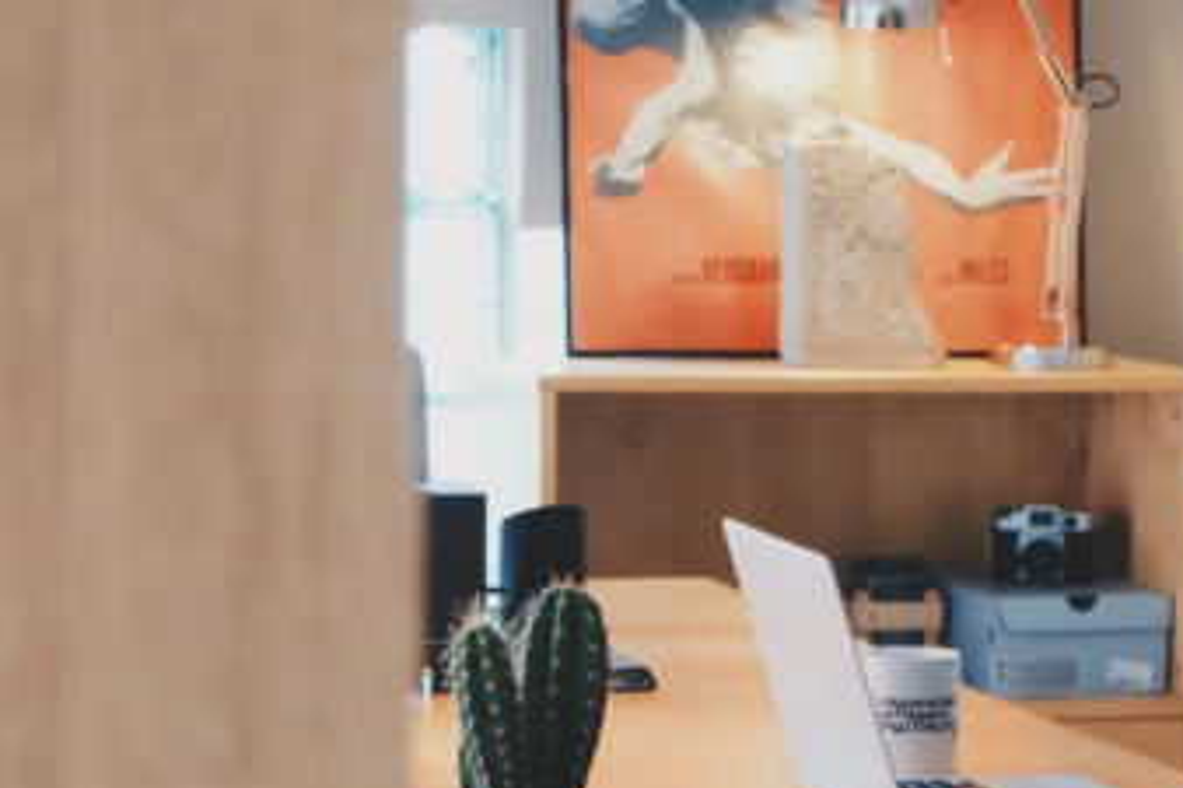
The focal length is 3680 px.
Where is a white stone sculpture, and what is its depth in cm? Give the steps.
Pixel: (848, 264)
Edge pixels: (820, 141), (869, 365)
Size in the image = √((869 − 820)² + (365 − 141)²) = 229 px
Real size ≈ 27.8 cm
Depth = focal length × real size ÷ size in the image = 3680 × 27.8 ÷ 229 = 446.7 cm
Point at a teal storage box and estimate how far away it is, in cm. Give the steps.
Pixel: (1058, 639)
Edge pixels: (946, 625), (1167, 649)
Size in the image = √((1167 − 946)² + (649 − 625)²) = 222 px
Real size ≈ 26.9 cm
Depth = focal length × real size ÷ size in the image = 3680 × 26.9 ÷ 222 = 445.9 cm
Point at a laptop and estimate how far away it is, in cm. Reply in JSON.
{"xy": [859, 737], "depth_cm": 241.2}
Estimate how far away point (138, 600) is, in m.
0.971
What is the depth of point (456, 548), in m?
2.989
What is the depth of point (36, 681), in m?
0.968
